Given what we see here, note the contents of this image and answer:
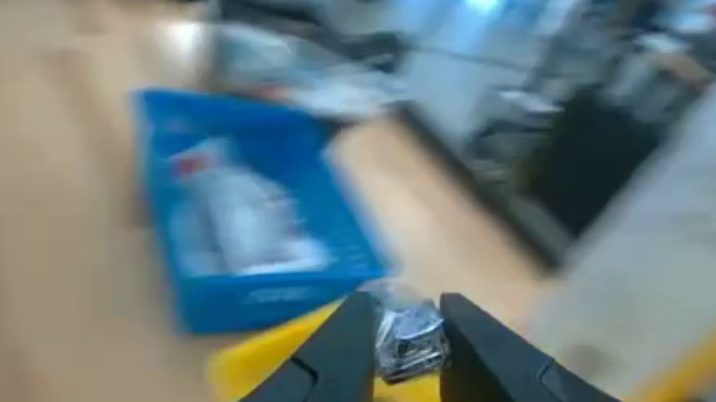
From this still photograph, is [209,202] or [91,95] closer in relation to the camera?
[209,202]

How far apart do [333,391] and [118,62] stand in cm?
44.0

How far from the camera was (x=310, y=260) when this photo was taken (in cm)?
31.1

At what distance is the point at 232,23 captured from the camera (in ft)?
1.488

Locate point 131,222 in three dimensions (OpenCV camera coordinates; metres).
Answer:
(-0.130, 0.013, 0.310)

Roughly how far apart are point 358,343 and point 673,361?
284mm

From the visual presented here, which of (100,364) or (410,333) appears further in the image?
(100,364)

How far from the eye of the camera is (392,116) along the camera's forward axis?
0.573 meters

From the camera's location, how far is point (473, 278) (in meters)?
0.406

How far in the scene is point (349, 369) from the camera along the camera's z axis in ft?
0.230

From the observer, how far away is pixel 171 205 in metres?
0.283

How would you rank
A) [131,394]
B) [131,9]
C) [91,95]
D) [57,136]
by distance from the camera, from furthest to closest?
1. [131,9]
2. [91,95]
3. [57,136]
4. [131,394]

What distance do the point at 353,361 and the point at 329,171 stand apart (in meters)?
0.270

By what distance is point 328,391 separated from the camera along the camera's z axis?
64 millimetres

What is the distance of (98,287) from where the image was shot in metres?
0.267

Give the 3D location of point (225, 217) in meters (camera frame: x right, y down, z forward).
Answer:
(-0.072, 0.009, 0.295)

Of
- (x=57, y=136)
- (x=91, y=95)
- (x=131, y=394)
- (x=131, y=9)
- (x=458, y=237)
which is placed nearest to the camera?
(x=131, y=394)

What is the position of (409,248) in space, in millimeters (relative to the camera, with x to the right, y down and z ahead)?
(38, 36, 401)

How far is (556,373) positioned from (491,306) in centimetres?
32.8

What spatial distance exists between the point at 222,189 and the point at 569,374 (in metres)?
0.251

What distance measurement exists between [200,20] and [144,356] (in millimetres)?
415

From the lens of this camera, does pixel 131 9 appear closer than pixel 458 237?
No

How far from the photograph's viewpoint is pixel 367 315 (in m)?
0.091
